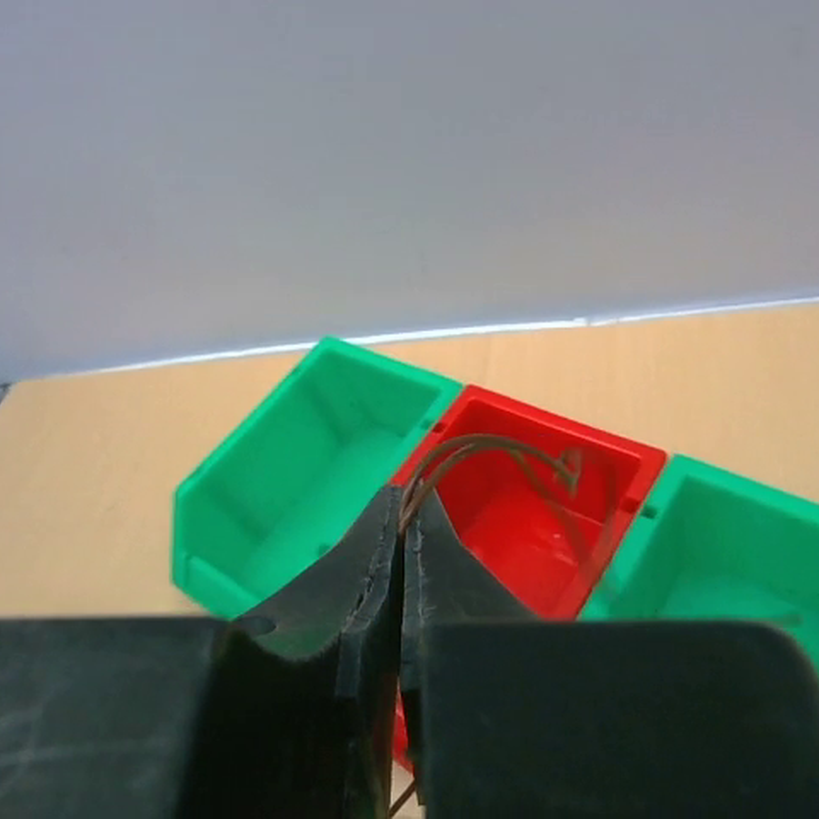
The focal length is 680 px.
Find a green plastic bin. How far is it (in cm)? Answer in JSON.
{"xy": [278, 493], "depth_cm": 44.7}
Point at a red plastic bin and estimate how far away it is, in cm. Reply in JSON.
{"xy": [505, 521], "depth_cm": 40.4}
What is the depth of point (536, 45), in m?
0.367
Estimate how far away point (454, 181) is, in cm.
44.3
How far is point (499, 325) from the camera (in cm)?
53.2
